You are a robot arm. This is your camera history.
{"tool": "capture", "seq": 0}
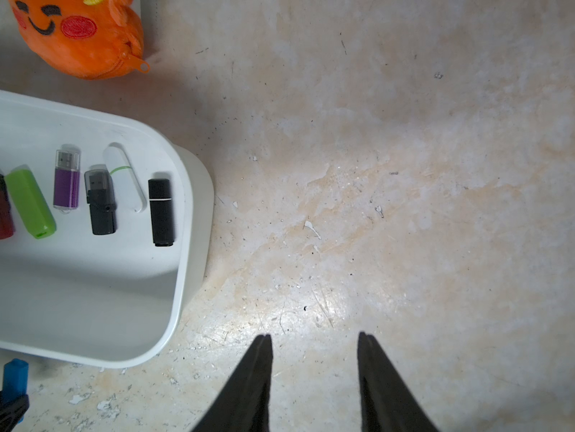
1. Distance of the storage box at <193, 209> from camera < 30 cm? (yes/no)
yes
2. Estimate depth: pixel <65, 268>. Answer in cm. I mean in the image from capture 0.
25.1 cm
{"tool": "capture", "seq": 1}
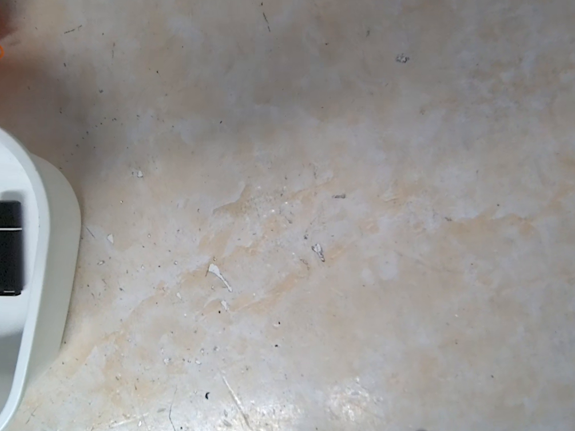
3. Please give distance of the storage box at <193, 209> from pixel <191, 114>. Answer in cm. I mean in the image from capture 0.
10.5 cm
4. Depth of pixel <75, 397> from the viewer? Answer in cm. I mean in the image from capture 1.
22.7 cm
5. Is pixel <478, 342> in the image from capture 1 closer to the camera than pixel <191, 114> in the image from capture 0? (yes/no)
no
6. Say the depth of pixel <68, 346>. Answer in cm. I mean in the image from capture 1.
22.7 cm
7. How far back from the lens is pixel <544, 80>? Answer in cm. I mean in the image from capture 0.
19.3 cm
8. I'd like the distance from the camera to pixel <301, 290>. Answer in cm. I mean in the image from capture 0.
23.4 cm
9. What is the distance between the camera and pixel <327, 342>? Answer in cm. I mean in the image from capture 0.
23.8 cm
